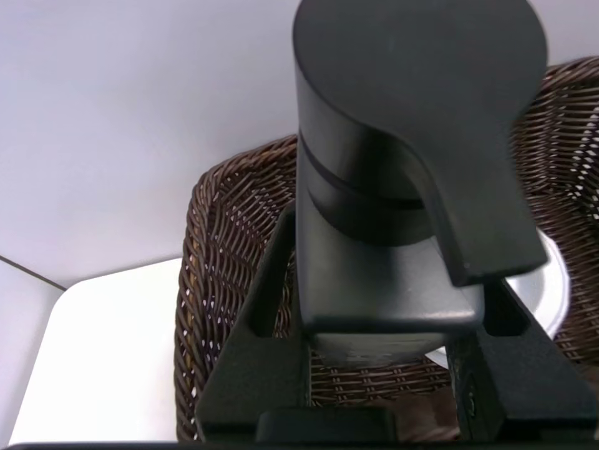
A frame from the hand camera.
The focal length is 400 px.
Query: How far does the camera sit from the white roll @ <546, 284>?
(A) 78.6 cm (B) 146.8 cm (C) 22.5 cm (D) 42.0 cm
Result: C
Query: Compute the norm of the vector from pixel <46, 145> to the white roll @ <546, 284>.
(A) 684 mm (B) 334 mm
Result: B
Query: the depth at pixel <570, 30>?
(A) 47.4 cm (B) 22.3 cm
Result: B
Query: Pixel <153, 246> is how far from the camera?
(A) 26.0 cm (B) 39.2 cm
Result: B
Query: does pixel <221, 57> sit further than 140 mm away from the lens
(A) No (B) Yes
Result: B
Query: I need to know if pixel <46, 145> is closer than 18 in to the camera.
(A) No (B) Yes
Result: B
